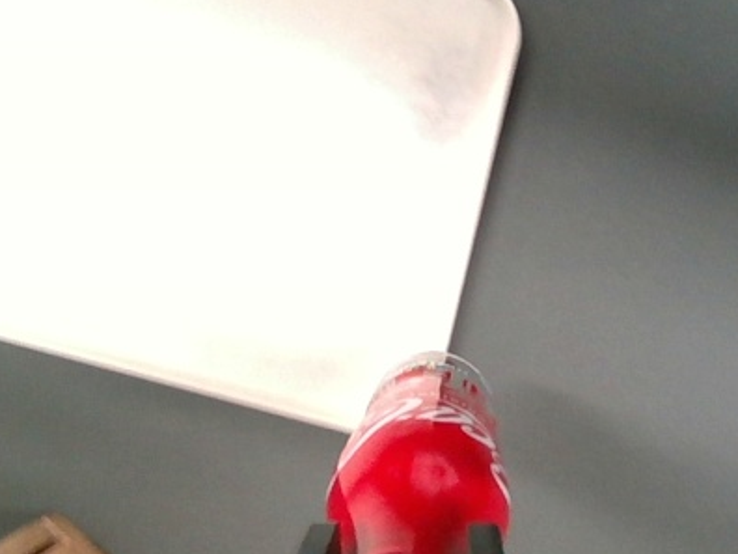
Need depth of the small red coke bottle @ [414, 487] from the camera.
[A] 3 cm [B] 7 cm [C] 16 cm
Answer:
[C]
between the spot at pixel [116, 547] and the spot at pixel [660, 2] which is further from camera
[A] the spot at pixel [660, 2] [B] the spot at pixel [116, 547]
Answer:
[B]
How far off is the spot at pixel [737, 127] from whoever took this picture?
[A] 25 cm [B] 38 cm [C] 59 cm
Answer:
[B]
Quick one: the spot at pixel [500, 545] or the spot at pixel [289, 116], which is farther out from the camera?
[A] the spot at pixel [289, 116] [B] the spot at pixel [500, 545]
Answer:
[A]
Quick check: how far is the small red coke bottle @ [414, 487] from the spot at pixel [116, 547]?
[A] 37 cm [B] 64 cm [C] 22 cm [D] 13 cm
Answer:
[A]
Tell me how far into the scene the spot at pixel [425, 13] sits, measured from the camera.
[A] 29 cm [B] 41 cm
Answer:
[B]
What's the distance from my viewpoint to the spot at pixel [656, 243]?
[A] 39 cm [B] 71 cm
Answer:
[A]
